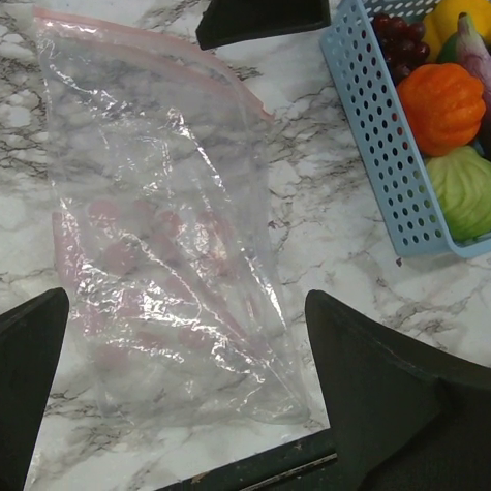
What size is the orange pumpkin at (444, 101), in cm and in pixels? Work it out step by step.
Physical size ≈ 7.9 cm
Edge pixels: (430, 64), (462, 145)
Size in the image = √((462 - 430)² + (145 - 64)²) = 87 px
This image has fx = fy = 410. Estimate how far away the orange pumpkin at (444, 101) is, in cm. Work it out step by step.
Depth = focal length · physical size / size in the image = 410 · 7.9 / 87 = 37.2 cm
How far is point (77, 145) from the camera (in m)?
0.388
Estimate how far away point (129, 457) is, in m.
0.353
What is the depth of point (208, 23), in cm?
23.8
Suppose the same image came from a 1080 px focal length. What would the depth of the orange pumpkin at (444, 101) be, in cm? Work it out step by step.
Depth = focal length · physical size / size in the image = 1080 · 7.9 / 87 = 98.1 cm
